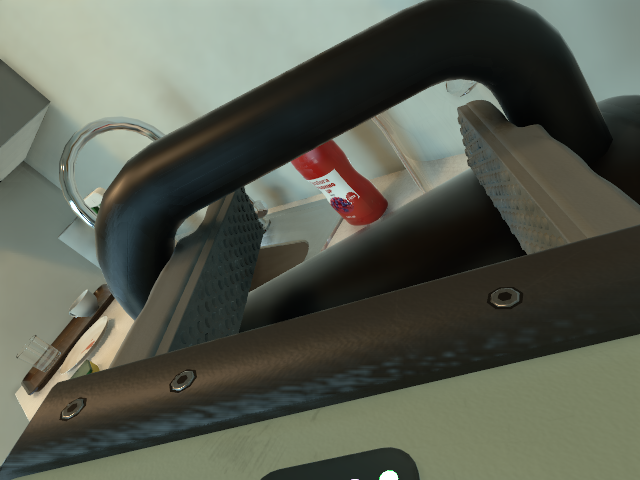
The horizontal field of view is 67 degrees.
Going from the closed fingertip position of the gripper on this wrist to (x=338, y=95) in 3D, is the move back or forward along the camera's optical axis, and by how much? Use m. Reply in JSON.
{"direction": "back", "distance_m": 0.056}

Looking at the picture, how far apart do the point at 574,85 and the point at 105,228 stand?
0.459ft

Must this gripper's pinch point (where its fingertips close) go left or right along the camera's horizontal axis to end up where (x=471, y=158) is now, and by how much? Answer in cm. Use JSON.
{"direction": "right", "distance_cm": 4.0}

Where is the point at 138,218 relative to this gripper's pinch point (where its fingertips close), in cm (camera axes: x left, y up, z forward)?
(6.4, -1.9, -4.7)

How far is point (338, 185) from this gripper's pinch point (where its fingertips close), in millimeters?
462

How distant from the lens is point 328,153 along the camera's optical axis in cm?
61.6

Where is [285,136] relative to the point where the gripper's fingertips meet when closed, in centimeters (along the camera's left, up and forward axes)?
(2.2, 0.3, -5.2)

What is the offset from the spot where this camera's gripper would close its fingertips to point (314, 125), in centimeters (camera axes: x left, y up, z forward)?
(1.4, 0.6, -5.3)

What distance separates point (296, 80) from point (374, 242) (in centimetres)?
6.6

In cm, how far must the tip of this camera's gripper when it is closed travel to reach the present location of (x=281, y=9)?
48.9

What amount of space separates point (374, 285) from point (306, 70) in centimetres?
6.9

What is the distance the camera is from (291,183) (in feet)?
2.992

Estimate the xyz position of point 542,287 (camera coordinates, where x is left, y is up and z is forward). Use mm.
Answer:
(-30, -7, 66)

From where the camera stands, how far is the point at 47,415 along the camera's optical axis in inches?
3.20

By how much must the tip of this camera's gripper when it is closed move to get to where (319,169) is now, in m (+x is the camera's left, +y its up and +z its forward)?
(0.013, 0.067, 0.444)

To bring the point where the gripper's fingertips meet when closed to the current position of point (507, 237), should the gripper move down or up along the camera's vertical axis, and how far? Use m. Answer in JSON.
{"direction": "down", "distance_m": 0.025}

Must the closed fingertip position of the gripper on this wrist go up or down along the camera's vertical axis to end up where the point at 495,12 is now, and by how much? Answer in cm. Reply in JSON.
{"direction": "up", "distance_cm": 3.4}

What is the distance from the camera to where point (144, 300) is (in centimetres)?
15.0

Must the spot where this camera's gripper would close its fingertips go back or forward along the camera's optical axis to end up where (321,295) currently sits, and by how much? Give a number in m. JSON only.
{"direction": "back", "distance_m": 0.021}

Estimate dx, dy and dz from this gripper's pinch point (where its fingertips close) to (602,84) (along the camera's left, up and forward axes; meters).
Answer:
(-0.266, 0.128, 0.291)
